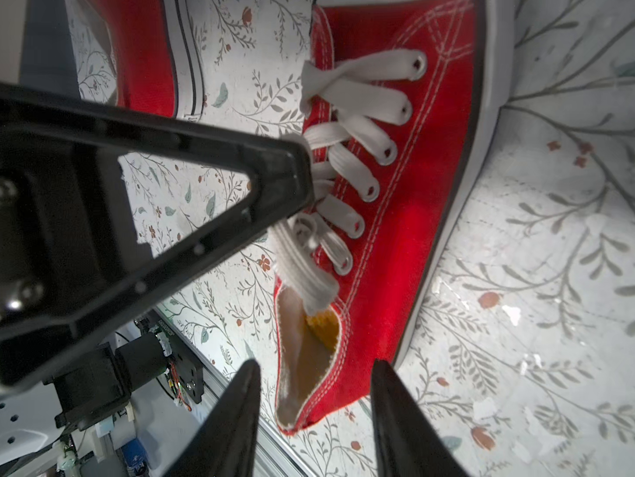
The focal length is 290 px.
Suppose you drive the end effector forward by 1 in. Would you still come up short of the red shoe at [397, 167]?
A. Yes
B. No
A
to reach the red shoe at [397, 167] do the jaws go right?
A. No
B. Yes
B
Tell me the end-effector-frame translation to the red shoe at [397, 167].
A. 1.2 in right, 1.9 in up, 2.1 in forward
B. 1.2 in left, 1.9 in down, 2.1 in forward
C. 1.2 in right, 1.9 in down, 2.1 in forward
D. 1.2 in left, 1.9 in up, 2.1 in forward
A
